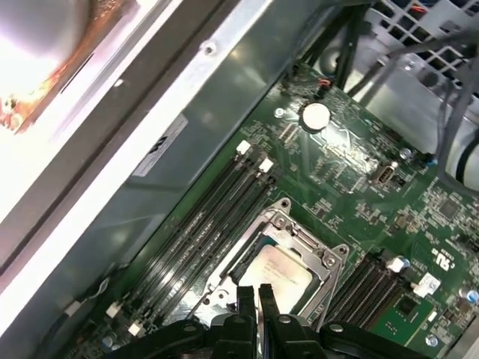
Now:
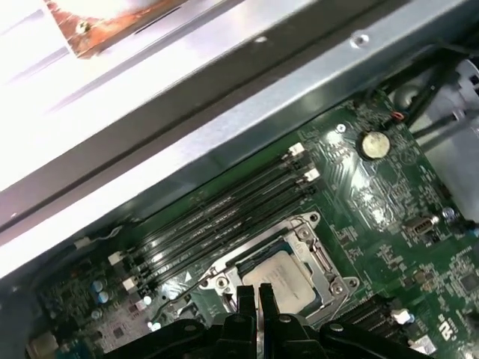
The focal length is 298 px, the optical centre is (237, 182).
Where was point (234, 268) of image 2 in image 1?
[228, 278]
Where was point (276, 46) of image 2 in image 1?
[134, 84]
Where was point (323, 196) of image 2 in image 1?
[286, 180]
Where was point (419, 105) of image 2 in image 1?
[344, 63]
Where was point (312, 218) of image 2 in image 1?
[283, 205]
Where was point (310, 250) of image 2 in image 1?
[292, 234]
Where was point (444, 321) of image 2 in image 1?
[439, 254]
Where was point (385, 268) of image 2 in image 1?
[367, 225]
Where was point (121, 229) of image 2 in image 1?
[109, 281]
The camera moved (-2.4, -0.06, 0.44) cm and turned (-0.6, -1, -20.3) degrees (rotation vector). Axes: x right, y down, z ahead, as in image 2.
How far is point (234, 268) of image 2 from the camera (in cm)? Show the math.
Same point in image 1: (228, 278)
Lens distortion: small
Without the rotation = (228, 278) rotated by (0.6, 1, 20.3) degrees = (201, 266)
Disparity in x = 201 − 234 = -33 px
Pixels from centre = 201 − 237 = -36 px
Depth = (focal length × move right − pixels from centre × move ahead) / disparity = (298 × (-2.4) − (-36) × 0.44) / (-33) = (-715.2 − (-15.84)) / (-33) = -699.36 / (-33) = 21.2 cm
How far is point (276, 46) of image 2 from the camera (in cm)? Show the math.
Same point in image 1: (134, 84)
Lens distortion: small
Without the rotation = (134, 84) rotated by (0.6, 1, 20.3) degrees = (180, 52)
Disparity in x = 180 − 276 = -96 px
Pixels from centre = 180 − 237 = -57 px
Depth = (focal length × move right − pixels from centre × move ahead) / disparity = (298 × (-2.4) − (-57) × 0.44) / (-96) = (-715.2 − (-25.08)) / (-96) = -690.12 / (-96) = 7.2 cm
